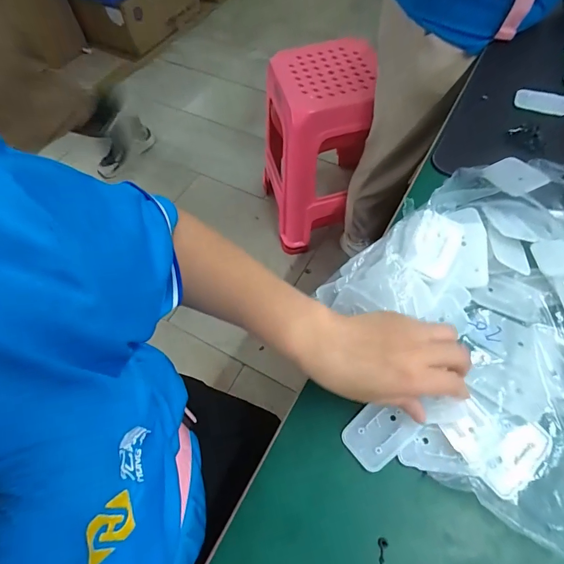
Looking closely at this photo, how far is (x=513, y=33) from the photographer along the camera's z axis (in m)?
0.60

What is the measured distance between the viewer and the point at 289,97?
3.104ft

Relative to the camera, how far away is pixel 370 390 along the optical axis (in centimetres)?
26.6

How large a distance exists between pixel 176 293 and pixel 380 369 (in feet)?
0.57

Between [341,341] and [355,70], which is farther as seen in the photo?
[355,70]

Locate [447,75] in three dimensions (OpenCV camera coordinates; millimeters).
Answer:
(302, -376, 667)

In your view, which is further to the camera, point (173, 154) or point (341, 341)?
point (173, 154)

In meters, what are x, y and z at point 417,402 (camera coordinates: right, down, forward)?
(0.107, 0.095, 0.287)

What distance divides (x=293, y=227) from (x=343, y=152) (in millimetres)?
464

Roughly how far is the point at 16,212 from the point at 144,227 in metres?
0.12

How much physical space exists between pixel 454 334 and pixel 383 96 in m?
0.77

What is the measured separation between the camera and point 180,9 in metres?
2.03

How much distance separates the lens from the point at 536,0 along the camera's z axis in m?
0.57

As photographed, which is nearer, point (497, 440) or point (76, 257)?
point (76, 257)

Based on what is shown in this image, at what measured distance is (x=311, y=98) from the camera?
935mm

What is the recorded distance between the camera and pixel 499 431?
30.6 cm

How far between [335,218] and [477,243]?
82.4cm

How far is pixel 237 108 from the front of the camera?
69.21 inches

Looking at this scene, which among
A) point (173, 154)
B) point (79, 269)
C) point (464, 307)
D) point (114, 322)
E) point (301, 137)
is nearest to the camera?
point (79, 269)

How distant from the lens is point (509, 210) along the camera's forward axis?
384mm

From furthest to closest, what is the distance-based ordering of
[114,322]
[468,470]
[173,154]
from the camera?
[173,154] > [468,470] > [114,322]

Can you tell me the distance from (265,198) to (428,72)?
0.83m

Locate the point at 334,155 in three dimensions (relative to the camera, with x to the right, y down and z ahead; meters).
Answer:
(0.212, -0.503, 1.473)
